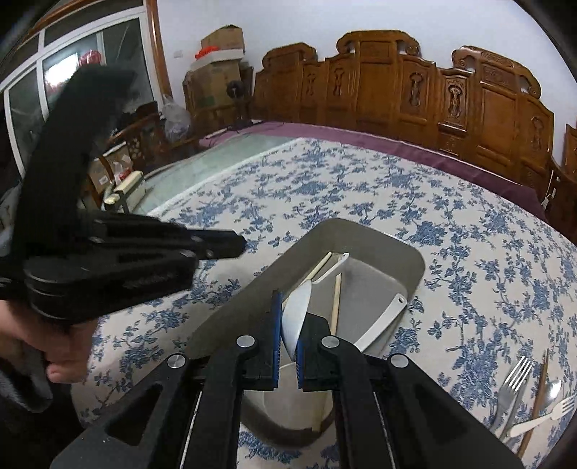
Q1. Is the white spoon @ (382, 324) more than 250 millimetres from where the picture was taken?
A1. no

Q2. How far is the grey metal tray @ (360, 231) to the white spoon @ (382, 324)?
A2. 103 millimetres

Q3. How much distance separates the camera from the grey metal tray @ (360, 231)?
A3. 231 millimetres

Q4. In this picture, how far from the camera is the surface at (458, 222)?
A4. 290 millimetres

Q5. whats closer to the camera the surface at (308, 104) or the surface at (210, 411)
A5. the surface at (210, 411)

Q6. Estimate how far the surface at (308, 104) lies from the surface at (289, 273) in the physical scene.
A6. 1432 millimetres

